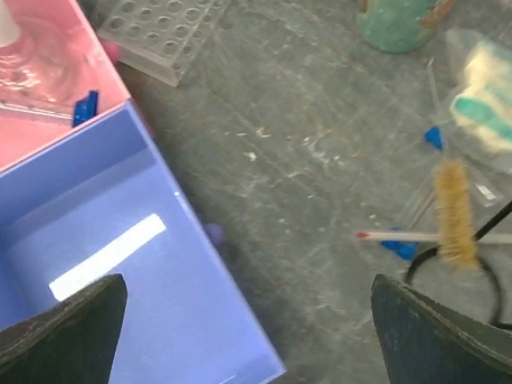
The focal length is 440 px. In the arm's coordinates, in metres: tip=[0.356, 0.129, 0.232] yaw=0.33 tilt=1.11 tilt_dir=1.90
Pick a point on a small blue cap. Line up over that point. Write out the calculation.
Small blue cap: at (87, 108)
Where the gripper would land: (251, 311)
Offset right in the picture ≈ -0.133 m
Offset up in the picture ≈ 0.165 m
Picture right, in the arm's axes = (cos(yaw), sin(yaw)) = (cos(0.33), sin(0.33)) = (0.946, 0.324)
Picture up, in the arm's axes = (-sin(yaw), cos(yaw)) = (-0.324, 0.946)
Move = offset right × picture right + offset up × picture up = -0.133 × (0.946, 0.324) + 0.165 × (-0.324, 0.946) = (-0.179, 0.113) m
Goal = tip + move = (0.356, 0.129) + (-0.179, 0.113) = (0.177, 0.242) m
Length of the move = √((-0.179)² + 0.113²) = 0.212 m
Already lined up (within 0.02 m)? 0.212 ≥ 0.02, so no
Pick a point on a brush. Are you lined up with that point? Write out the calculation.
Brush: at (457, 249)
Where the gripper would land: (251, 311)
Offset right in the picture ≈ 0.156 m
Offset up in the picture ≈ 0.046 m
Picture right, in the arm's axes = (cos(yaw), sin(yaw)) = (cos(0.33), sin(0.33)) = (0.946, 0.324)
Picture up, in the arm's axes = (-sin(yaw), cos(yaw)) = (-0.324, 0.946)
Move = offset right × picture right + offset up × picture up = 0.156 × (0.946, 0.324) + 0.046 × (-0.324, 0.946) = (0.133, 0.094) m
Goal = tip + move = (0.356, 0.129) + (0.133, 0.094) = (0.489, 0.223) m
Length of the move = √(0.133² + 0.094²) = 0.163 m
Lined up (within 0.02 m)? 0.163 ≥ 0.02, so no
